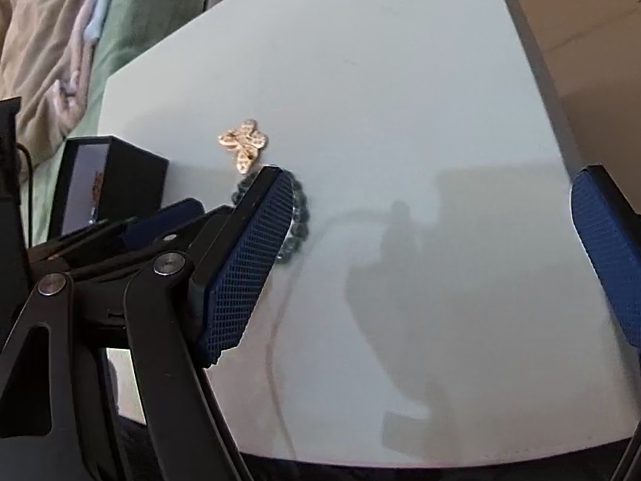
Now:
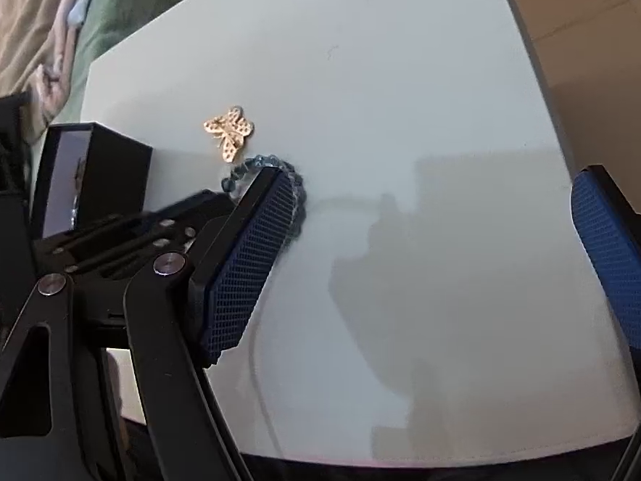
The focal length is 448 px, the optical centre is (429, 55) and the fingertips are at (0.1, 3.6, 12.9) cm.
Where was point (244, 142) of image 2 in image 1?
[258, 154]
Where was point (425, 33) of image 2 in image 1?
[434, 47]
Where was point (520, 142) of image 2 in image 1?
[528, 154]
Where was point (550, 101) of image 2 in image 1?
[556, 110]
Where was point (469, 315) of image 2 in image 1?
[479, 320]
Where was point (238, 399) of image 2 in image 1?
[253, 404]
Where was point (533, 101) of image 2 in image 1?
[540, 112]
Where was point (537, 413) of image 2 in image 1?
[544, 415]
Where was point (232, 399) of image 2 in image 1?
[246, 404]
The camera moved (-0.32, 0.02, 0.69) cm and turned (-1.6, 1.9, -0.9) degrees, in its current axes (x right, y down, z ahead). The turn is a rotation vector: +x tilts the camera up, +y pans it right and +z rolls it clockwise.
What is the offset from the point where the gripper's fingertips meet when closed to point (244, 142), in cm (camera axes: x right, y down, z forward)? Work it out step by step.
Match in image 1: (258, 154)
Lens distortion: too large to triangulate
Depth by eye ≈ 26.7 cm
Right of the camera ≈ -11.8 cm
Down from the camera ≈ 5.5 cm
Offset = (right, down, depth) - fingertips = (-11.8, 5.5, 26.7) - (0.1, 3.6, 12.9) = (-11.9, 1.9, 13.8) cm
Between the fingers? no
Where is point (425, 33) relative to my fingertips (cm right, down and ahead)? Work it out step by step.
Match in image 1: (434, 47)
Lens distortion: small
Corrected for the turn = (434, 47) rotated by (1.6, -1.9, 0.9) degrees = (419, 34)
Shift in x = 419 - 425 = -6 px, too small to triangulate
Depth by eye ≈ 24.6 cm
Right of the camera = (x - centre x) × depth / focal length = (425 - 429) × 24.6 / 448 = -0.2 cm
Down from the camera = (y - centre y) × depth / focal length = (33 - 55) × 24.6 / 448 = -1.2 cm
Offset = (right, down, depth) - fingertips = (-0.2, -1.2, 24.6) - (0.1, 3.6, 12.9) = (-0.3, -4.8, 11.7) cm
Between the fingers? no
